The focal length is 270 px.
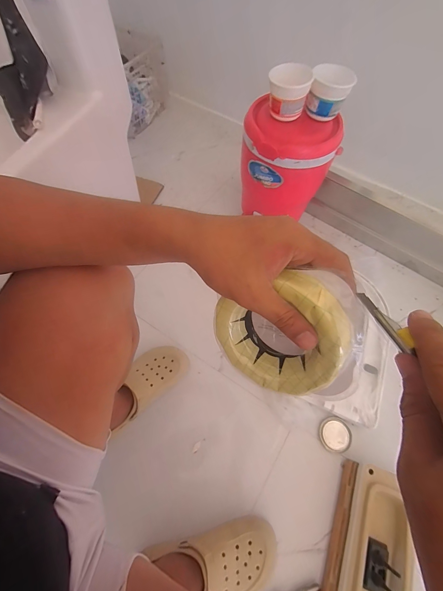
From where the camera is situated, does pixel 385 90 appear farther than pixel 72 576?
Yes

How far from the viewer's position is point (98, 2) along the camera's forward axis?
448mm

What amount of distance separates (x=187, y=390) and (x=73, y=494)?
69.9 cm

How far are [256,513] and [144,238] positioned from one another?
64.0cm

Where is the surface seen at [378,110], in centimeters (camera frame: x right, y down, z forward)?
(54.0, -63.8, 91.7)

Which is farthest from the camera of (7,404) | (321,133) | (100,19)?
(321,133)

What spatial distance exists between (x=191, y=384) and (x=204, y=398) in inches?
2.80

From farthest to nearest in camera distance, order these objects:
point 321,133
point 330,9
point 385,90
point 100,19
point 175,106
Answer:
point 175,106, point 385,90, point 330,9, point 321,133, point 100,19

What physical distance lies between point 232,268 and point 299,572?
26.37 inches

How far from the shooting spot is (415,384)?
15.5 cm

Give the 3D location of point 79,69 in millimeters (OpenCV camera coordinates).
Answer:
(-287, -459, 540)

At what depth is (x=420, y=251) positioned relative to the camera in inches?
31.64

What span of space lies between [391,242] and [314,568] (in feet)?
2.790

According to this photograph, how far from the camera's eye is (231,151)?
1094 mm

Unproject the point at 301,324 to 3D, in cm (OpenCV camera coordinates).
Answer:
(6.5, 2.3, 21.4)

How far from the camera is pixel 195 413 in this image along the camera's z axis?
1.030 metres

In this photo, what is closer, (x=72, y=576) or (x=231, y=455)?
(x=72, y=576)

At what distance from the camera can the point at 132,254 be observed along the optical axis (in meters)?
0.236

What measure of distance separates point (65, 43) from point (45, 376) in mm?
615

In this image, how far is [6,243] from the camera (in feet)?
0.752

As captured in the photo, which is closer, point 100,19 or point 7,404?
point 7,404

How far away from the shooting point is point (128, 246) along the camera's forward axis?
22.3 cm

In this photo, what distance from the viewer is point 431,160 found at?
92.6 centimetres
